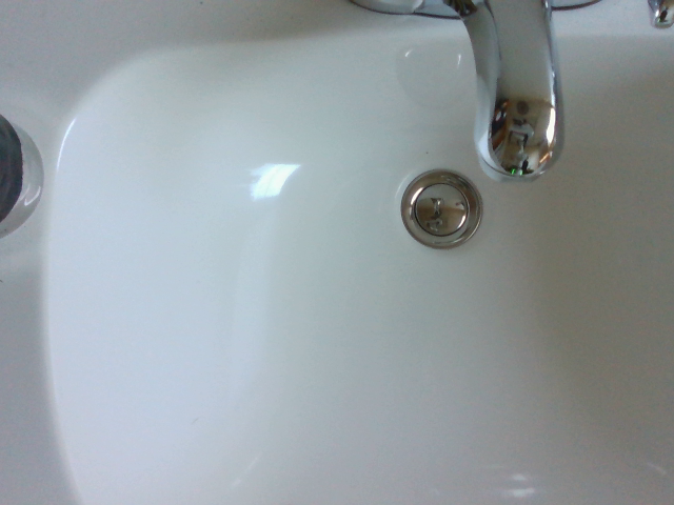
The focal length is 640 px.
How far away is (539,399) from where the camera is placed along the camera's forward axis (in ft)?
1.172

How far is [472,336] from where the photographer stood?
0.360m

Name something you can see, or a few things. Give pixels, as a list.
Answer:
- drain (442, 206)
- curved spout (516, 95)

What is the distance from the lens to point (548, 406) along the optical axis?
14.05 inches
